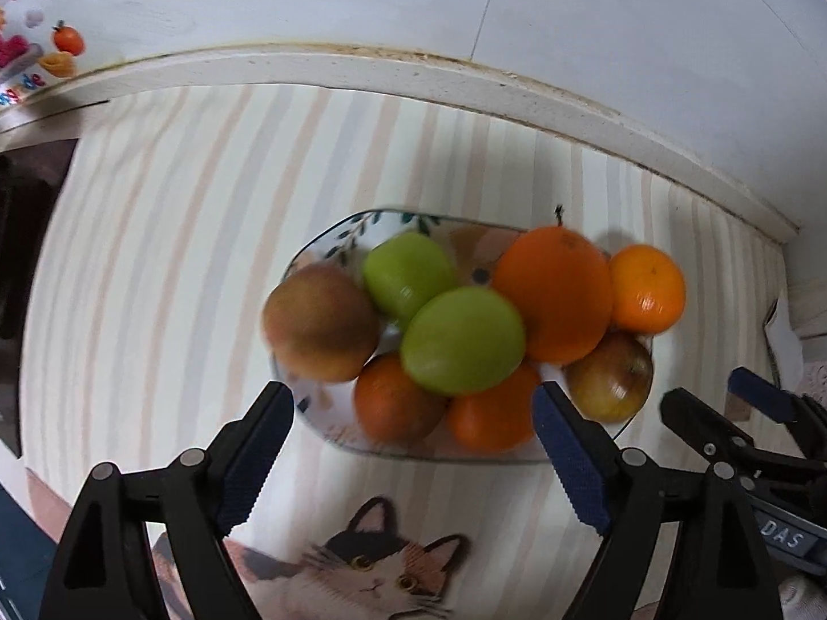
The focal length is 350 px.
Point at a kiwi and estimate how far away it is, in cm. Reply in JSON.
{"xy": [320, 321], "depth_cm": 16.3}
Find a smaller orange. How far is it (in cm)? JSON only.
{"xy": [648, 287], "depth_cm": 18.1}
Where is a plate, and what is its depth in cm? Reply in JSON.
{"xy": [329, 433], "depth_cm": 19.7}
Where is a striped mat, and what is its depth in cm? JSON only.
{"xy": [192, 221], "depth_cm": 24.3}
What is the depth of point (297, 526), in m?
0.20
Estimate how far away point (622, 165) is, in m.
0.28
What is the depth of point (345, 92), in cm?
27.5
